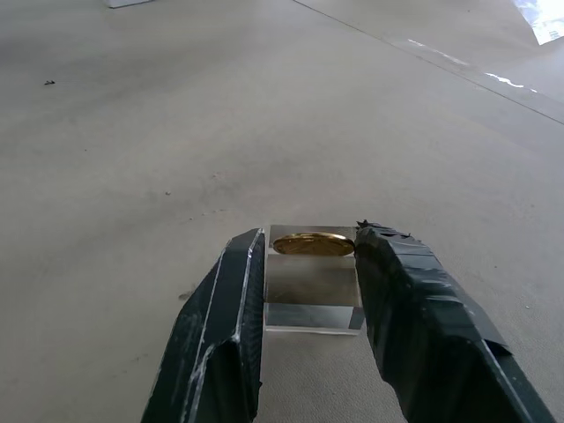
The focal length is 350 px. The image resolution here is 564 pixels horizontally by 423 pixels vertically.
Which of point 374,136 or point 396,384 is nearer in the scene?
point 396,384

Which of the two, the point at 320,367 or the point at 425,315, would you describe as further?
the point at 320,367

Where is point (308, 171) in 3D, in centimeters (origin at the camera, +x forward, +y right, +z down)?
(16.6, 1.5, -2.0)

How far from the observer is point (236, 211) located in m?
0.146

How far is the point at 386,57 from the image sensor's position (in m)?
0.249

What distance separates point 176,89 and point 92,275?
0.128 metres

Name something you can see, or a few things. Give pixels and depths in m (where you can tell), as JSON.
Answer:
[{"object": "gold coin", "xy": [314, 244], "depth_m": 0.102}, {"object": "small clear plastic block", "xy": [314, 295]}]

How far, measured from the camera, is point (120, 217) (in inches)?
5.58

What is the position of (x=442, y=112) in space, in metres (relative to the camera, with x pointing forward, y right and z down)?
(0.209, 0.099, -0.061)

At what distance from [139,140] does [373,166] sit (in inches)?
4.60

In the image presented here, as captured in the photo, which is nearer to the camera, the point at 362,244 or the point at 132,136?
the point at 362,244

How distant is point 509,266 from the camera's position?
0.134 meters

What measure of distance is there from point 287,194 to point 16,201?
114 millimetres

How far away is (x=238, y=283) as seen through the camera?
7.0 cm

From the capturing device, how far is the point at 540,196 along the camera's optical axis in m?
0.163

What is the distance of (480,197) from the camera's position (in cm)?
16.0

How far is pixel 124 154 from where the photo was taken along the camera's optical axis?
16.9 cm
